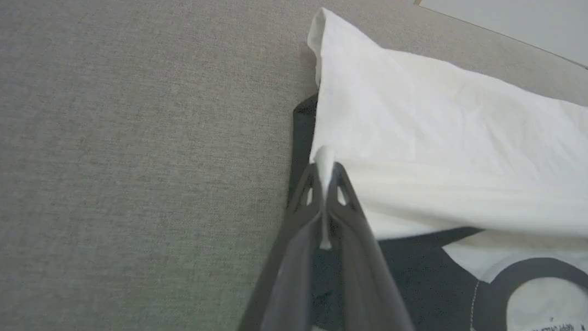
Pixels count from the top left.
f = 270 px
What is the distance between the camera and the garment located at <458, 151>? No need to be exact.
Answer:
roughly 20cm
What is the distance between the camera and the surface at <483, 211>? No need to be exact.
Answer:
roughly 17cm
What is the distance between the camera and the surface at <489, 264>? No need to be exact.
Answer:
roughly 17cm
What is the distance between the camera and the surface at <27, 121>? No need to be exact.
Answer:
roughly 15cm
